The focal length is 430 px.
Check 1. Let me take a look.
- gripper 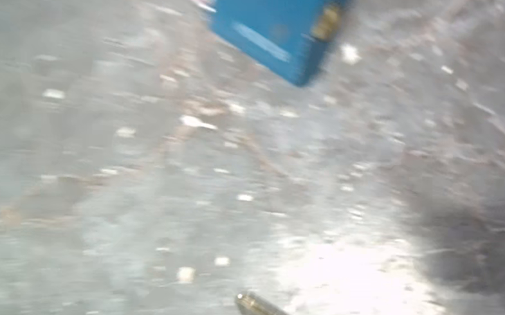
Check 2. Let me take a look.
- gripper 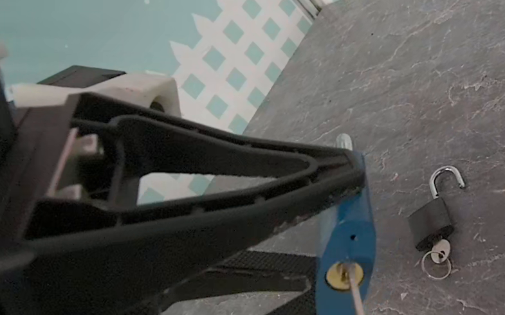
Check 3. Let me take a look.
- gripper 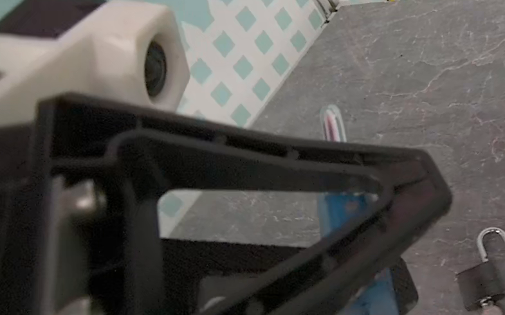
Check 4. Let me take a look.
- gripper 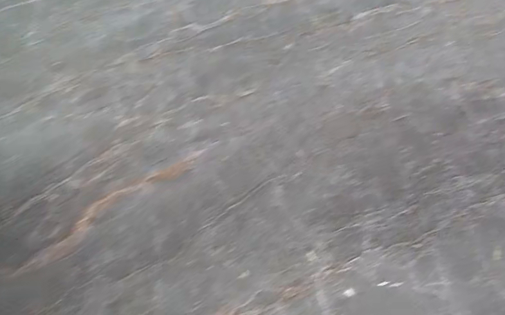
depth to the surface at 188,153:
31 cm.
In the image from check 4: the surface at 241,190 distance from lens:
29 cm.
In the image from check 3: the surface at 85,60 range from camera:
15 cm.
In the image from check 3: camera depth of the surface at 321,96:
64 cm.
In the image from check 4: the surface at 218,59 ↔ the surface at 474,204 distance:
20 cm.
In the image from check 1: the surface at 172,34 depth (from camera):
16 cm.
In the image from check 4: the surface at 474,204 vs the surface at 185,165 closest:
The surface at 474,204.
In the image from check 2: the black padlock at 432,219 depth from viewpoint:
30 cm.
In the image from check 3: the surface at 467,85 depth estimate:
45 cm.
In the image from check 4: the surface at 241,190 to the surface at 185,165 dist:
4 cm.
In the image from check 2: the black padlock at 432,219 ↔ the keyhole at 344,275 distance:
20 cm.
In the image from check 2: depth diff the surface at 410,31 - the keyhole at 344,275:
38 cm.
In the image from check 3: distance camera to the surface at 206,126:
10 cm.
